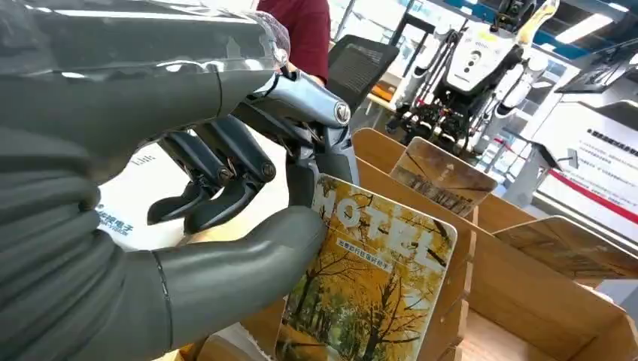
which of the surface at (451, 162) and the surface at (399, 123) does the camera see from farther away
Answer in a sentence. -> The surface at (399, 123), it's more distant.
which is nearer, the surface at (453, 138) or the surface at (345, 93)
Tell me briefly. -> Looks like the surface at (345, 93).
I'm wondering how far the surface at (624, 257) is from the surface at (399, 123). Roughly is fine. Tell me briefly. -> About 5 feet, straight-line.
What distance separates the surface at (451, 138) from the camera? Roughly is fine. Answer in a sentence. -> I'd say 6 feet.
